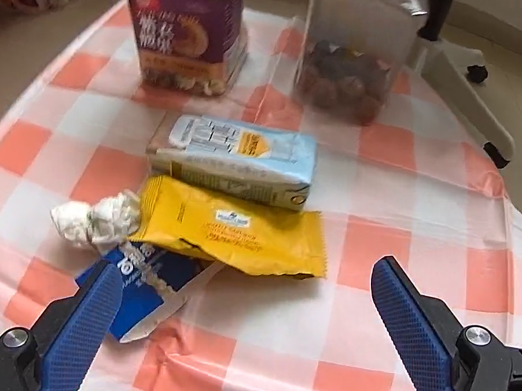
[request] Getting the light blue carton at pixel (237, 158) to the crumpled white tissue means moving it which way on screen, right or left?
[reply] left
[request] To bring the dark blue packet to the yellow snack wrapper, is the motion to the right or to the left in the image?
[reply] right
